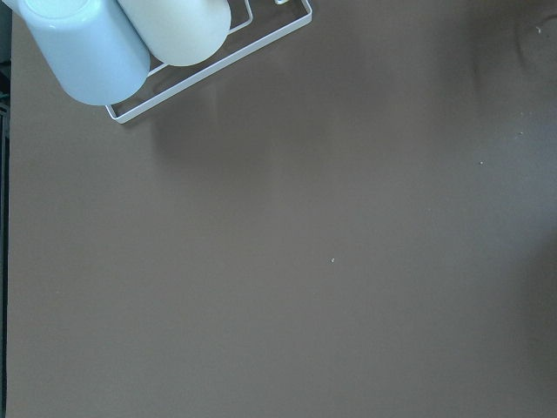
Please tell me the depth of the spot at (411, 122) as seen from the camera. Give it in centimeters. 40 cm
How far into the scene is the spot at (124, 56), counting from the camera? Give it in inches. 12 in
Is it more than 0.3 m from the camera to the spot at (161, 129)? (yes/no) yes
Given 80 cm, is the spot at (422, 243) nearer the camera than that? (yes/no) yes
